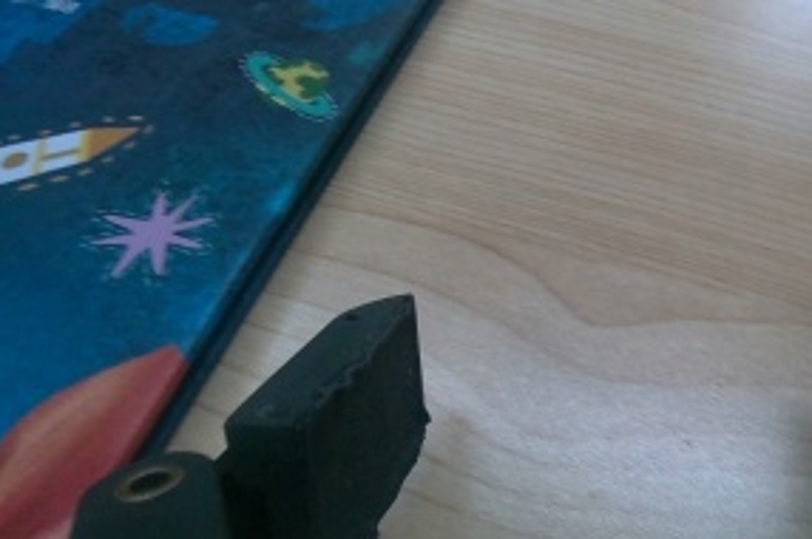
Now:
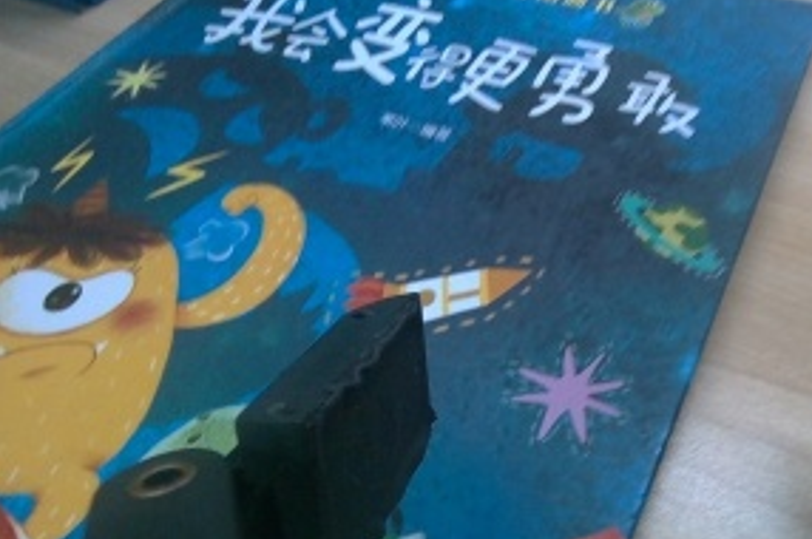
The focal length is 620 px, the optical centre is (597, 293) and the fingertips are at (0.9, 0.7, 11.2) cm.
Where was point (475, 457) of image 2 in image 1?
[40, 298]
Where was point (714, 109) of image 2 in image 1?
out of view
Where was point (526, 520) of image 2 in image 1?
[81, 349]
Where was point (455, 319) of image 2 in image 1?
[46, 176]
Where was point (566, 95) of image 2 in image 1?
out of view
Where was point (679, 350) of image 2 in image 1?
[275, 185]
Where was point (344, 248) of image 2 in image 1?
out of view
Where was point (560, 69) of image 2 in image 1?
out of view
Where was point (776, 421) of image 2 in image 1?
[384, 250]
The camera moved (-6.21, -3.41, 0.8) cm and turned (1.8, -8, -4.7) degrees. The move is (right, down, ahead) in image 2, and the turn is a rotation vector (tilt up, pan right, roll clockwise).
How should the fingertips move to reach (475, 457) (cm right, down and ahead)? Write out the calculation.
Match in image 1: (40, 298)
Lens distortion: small
With the camera's turn undone = (40, 298) rotated by (-1.8, 8, 4.7) degrees = (180, 278)
Parallax in x = 180 − 475 = -295 px
Pixels from centre = 180 − 597 = -417 px
Depth = (focal length × move right − pixels from centre × move ahead) / parallax = (620 × (-6.21) − (-417) × 0.8) / (-295) = (-3850.2 − (-333.6)) / (-295) = -3516.6 / (-295) = 11.9 cm
Right of the camera = (x − centre x) × depth / focal length = (475 − 597) × 11.9 / 620 = -2.3 cm
Down from the camera = (y − centre y) × depth / focal length = (457 − 293) × 11.9 / 620 = 3.1 cm
Offset = (right, down, depth) − fingertips = (-2.3, 3.1, 11.9) − (0.9, 0.7, 11.2) = (-3.2, 2.4, 0.7) cm
Would the fingertips close on that exact spot? no
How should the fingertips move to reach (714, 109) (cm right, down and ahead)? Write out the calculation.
Match in image 1: out of view, so can't triangulate
Depth by eye ≈ 17.3 cm
Right of the camera = (x − centre x) × depth / focal length = (714 − 597) × 17.3 / 620 = 3.3 cm
Down from the camera = (y − centre y) × depth / focal length = (109 − 293) × 17.3 / 620 = -5.1 cm
Offset = (right, down, depth) − fingertips = (3.3, -5.1, 17.3) − (0.9, 0.7, 11.2) = (2.4, -5.8, 6.1) cm
Would the fingertips close on that exact spot? no
